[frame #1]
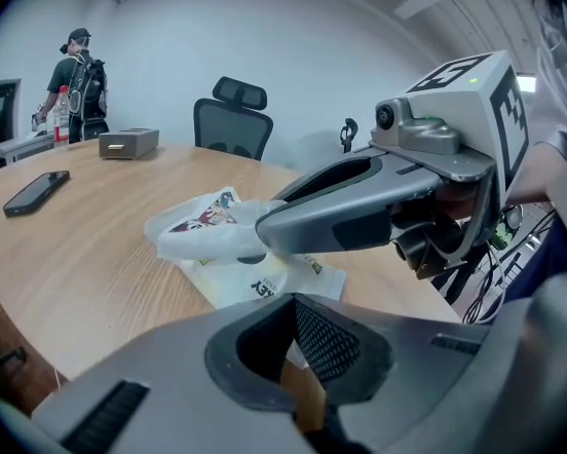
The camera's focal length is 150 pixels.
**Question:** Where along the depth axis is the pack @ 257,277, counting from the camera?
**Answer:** 10.4 cm.

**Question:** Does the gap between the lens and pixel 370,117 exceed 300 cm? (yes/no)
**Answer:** No.

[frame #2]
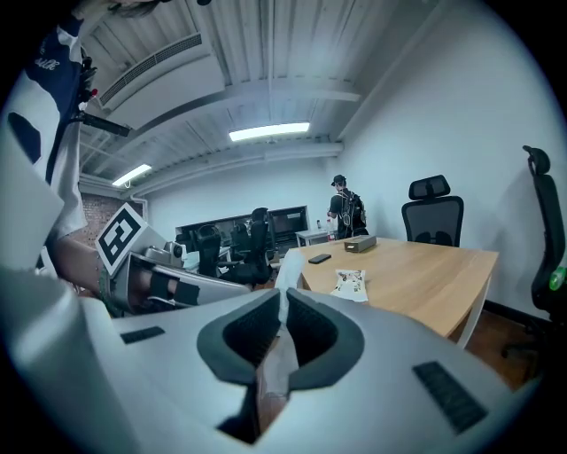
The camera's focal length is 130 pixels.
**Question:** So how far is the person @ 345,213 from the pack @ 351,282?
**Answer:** 155.5 cm.

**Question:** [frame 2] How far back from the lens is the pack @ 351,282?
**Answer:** 38.2 cm.

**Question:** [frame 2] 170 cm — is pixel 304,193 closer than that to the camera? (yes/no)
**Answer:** No.

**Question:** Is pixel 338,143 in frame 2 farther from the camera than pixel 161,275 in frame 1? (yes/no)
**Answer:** Yes.

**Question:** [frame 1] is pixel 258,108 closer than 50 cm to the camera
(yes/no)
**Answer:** No.

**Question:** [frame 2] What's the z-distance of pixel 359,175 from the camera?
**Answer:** 220.1 cm.

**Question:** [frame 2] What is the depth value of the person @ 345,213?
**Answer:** 175.7 cm.

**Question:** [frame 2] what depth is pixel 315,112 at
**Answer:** 204.5 cm.

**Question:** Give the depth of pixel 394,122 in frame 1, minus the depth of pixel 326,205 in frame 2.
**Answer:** -310.3 cm.

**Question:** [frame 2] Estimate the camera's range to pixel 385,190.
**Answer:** 166.2 cm.

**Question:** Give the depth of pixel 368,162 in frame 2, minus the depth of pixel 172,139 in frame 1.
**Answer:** 65.7 cm.

